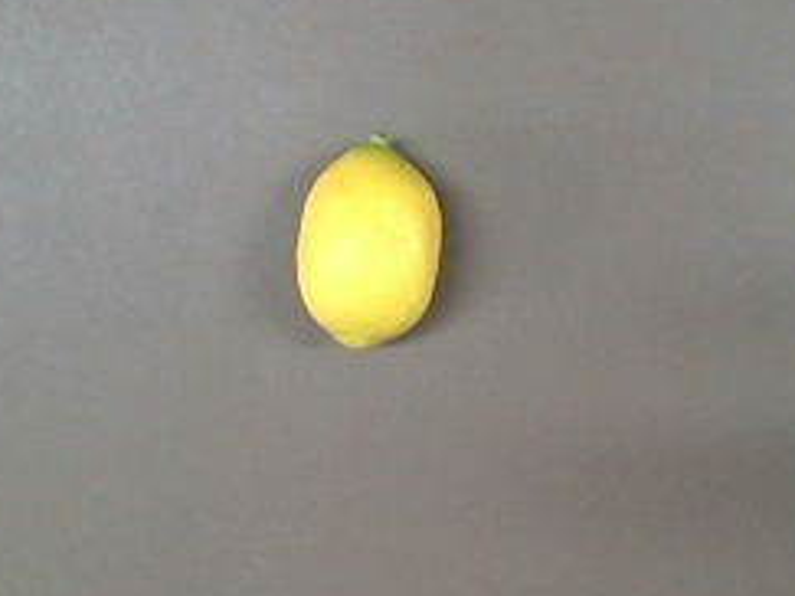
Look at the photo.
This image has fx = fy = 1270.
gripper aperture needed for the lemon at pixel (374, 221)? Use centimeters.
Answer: 6.0 cm.
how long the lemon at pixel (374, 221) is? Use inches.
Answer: 3.5 in.
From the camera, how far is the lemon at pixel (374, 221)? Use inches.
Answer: 21.1 in.
